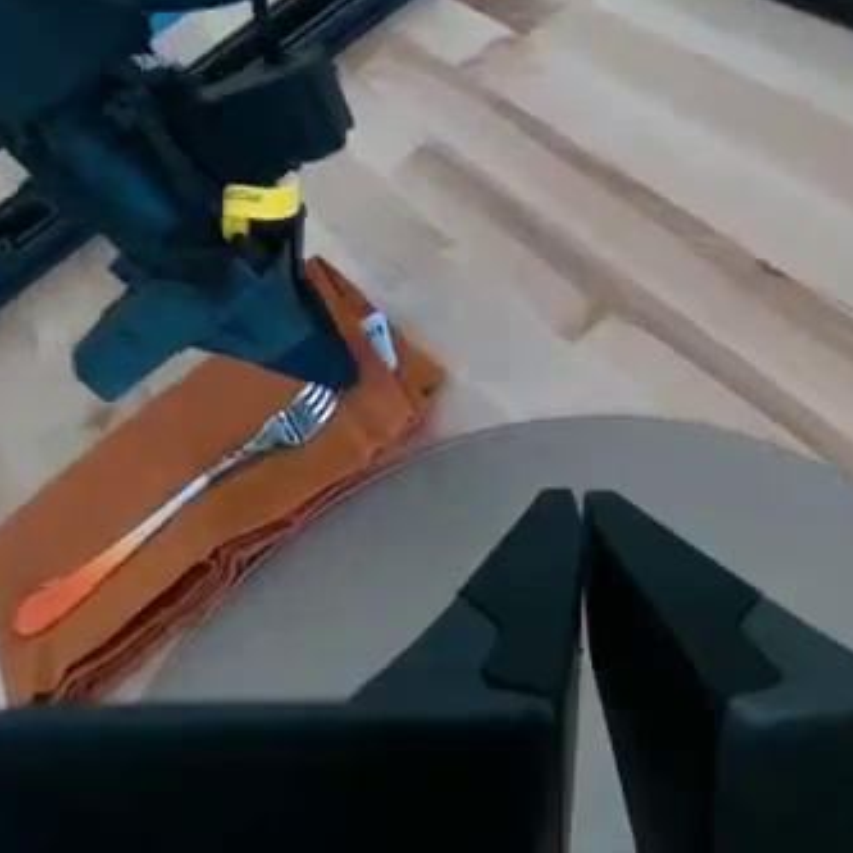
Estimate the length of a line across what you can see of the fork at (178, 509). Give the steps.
Real span ≈ 18.0 cm
Edge pixels: (16, 631), (334, 394)
Span in pixels = √((334 - 16)² + (631 - 394)²) = 397 px
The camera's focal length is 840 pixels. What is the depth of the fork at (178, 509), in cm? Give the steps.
Distance = focal length × real span / span in pixels = 840 × 18.0 / 397 = 38.1 cm
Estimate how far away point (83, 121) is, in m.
0.281
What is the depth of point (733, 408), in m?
0.337
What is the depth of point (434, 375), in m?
0.388
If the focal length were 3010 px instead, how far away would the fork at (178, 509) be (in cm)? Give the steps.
Distance = focal length × real span / span in pixels = 3010 × 18.0 / 397 = 136.5 cm
